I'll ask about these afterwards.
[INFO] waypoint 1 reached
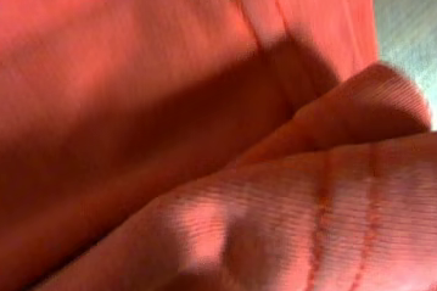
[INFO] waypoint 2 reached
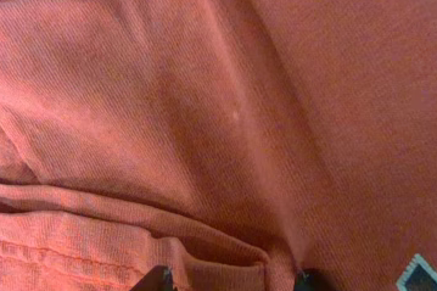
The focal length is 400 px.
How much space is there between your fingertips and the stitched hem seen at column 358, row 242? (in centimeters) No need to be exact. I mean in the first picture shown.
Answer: Around 4 cm.
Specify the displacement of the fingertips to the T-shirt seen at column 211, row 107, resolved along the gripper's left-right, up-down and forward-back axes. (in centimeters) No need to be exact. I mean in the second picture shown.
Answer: Left: 1 cm, up: 3 cm, forward: 3 cm.
